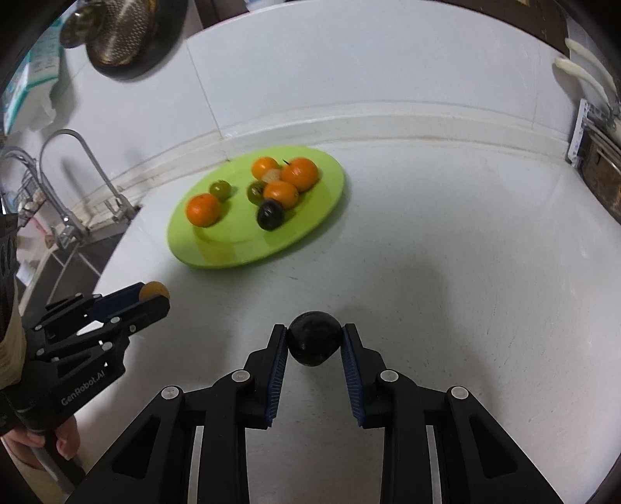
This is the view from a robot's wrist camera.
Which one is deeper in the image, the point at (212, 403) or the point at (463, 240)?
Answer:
the point at (463, 240)
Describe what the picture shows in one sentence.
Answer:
A black gripper holds a dark round object over a white kitchen counter, with a green plate of small round fruits behind it and a second gripper at the left near a sink.
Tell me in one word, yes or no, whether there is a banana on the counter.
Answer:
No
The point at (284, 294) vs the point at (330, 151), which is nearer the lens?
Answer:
the point at (284, 294)
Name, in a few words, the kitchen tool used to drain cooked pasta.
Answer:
A colander
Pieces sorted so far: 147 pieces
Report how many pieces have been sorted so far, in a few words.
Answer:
147 pieces
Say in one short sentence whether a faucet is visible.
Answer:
Yes, there is a metal faucet by the sink on the left.
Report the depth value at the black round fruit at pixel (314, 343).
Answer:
10.8 cm
